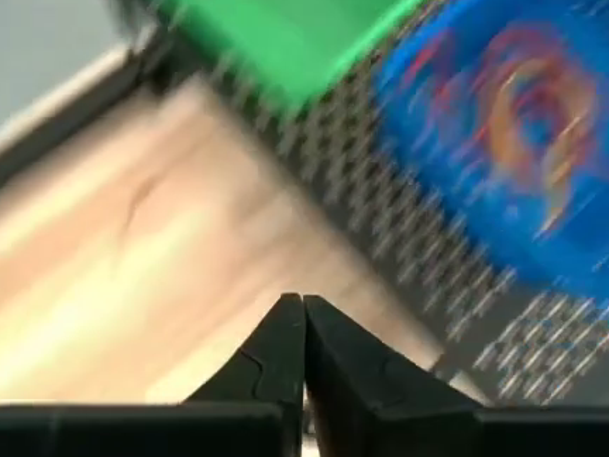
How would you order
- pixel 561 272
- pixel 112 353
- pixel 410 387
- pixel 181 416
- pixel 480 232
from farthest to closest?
pixel 112 353
pixel 480 232
pixel 561 272
pixel 410 387
pixel 181 416

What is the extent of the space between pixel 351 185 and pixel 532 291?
0.308 feet

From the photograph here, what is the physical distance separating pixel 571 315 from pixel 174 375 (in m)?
0.24

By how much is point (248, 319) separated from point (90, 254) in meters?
0.12

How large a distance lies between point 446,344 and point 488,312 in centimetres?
2.5

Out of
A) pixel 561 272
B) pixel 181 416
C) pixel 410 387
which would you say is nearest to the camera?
pixel 181 416

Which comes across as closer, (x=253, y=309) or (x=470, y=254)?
(x=470, y=254)

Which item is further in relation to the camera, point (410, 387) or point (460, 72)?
point (460, 72)

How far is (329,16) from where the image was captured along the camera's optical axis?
226 mm

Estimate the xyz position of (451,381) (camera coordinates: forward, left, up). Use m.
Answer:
(0.206, -0.064, -0.068)

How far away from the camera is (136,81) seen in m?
0.34

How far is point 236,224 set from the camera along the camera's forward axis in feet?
1.11

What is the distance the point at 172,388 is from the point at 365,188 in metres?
0.20

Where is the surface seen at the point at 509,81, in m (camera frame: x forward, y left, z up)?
(0.218, -0.092, 0.067)

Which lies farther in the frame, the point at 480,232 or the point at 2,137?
the point at 2,137

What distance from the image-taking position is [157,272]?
12.69 inches

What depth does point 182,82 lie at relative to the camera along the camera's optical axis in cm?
35.5

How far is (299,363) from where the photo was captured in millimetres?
72

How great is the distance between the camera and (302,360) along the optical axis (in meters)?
0.07

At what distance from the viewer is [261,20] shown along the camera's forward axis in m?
0.22

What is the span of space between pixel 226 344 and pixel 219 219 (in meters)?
0.09

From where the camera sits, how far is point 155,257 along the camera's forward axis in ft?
1.06

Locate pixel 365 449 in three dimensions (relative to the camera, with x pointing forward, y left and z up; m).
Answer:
(0.061, -0.008, -0.029)
